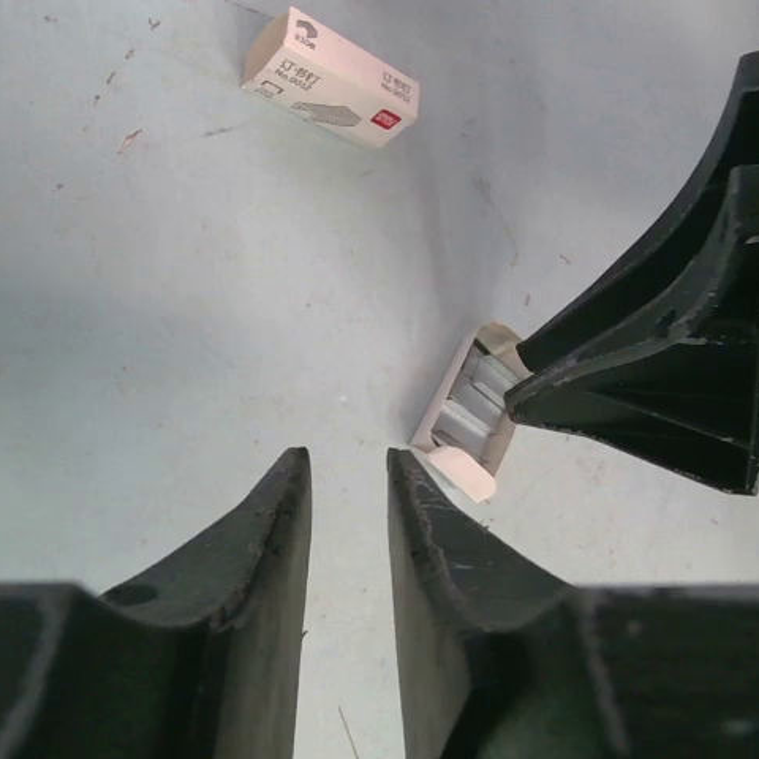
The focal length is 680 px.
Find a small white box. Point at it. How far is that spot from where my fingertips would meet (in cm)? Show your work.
Where the fingertips would meet: at (347, 462), depth ~ 14.9 cm
Small white box: at (310, 71), depth ~ 21.6 cm
Forward = object depth - fingertip depth = 21.6 - 14.9 = 6.7 cm
Right of the fingertips ~ -1.2 cm
Down from the fingertips ~ -11.7 cm
Straight-line distance = sqrt(forward**2 + right**2 + down**2) = sqrt(6.7**2 + (-1.2)**2 + (-11.7)**2) = 13.5 cm
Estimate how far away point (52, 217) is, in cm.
18.7
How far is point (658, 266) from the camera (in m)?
0.201
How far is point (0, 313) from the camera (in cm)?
17.6
